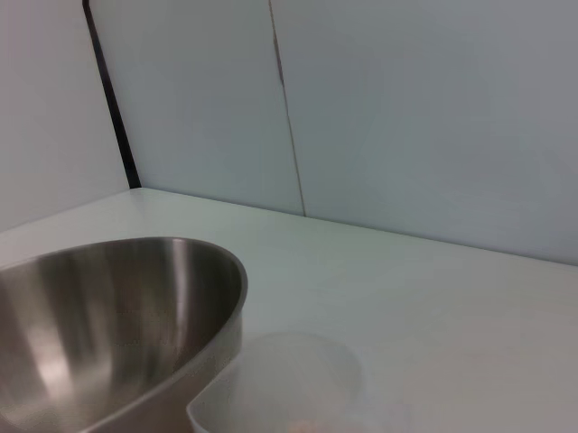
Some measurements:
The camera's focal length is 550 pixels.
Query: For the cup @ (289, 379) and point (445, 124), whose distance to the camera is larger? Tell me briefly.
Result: Comparing point (445, 124) and the cup @ (289, 379), the more distant object is point (445, 124).
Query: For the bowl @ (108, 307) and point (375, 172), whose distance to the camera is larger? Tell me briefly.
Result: Comparing point (375, 172) and the bowl @ (108, 307), the more distant object is point (375, 172).
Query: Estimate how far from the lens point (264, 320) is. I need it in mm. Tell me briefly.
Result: Seen from the camera, point (264, 320) lies at a depth of 428mm.
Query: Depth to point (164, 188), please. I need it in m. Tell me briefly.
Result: Relative to the camera, point (164, 188) sits at a depth of 0.866m.
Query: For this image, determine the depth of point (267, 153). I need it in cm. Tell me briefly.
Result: From where the picture was taken, point (267, 153) is about 65.3cm away.
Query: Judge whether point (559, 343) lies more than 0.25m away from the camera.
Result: yes
